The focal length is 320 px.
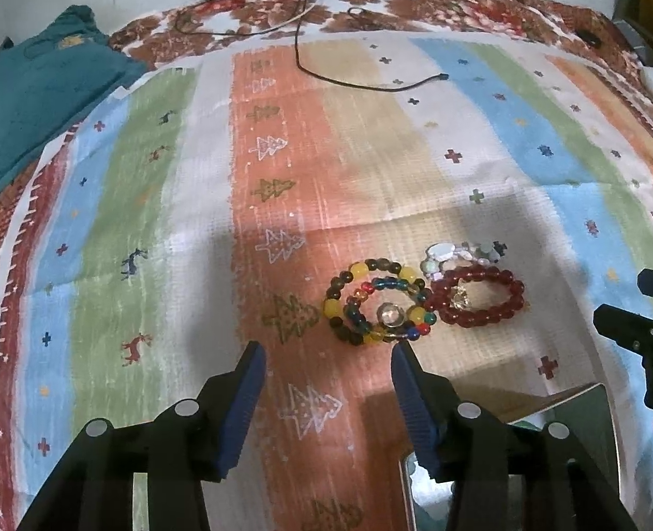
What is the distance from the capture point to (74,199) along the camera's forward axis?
318 mm

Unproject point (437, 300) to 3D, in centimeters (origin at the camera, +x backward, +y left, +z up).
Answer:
(-23.5, -8.6, -2.7)

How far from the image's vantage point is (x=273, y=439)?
184 mm

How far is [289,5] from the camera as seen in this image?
0.531m

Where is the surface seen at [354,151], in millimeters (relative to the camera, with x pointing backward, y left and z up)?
(-314, -29, 118)

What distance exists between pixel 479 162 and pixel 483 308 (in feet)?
0.541

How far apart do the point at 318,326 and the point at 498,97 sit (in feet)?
1.337

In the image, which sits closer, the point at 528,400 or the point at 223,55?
the point at 528,400

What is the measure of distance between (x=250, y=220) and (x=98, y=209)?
206 millimetres

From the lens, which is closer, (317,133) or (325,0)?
(317,133)

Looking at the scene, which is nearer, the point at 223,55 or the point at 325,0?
the point at 223,55

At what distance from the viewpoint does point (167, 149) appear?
0.334 metres

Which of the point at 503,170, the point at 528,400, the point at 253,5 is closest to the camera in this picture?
the point at 528,400

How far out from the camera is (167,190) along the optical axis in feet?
0.982

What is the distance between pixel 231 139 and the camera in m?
0.331

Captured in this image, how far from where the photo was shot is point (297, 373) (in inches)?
8.19

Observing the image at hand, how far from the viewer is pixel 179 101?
386 mm

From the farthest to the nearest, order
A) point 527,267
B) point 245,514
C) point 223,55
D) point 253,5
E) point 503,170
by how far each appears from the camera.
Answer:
point 253,5 > point 223,55 > point 503,170 > point 527,267 > point 245,514

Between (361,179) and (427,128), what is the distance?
0.115 meters

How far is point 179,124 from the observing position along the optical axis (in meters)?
0.357

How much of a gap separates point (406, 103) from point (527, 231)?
21.5 cm

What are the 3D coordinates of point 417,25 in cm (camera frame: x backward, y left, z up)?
(-49.8, -18.7, 49.6)

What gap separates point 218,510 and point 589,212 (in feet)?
1.460
